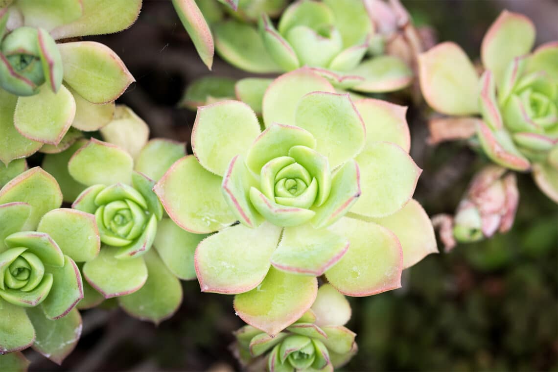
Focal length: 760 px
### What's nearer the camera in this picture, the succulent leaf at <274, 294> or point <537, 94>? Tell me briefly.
Should be the succulent leaf at <274, 294>.

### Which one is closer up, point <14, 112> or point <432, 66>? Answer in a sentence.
Point <14, 112> is nearer.

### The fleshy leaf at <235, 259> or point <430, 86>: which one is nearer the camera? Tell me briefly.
Looks like the fleshy leaf at <235, 259>.

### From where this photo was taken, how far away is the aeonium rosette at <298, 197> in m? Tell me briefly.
Roughly 0.252 m.

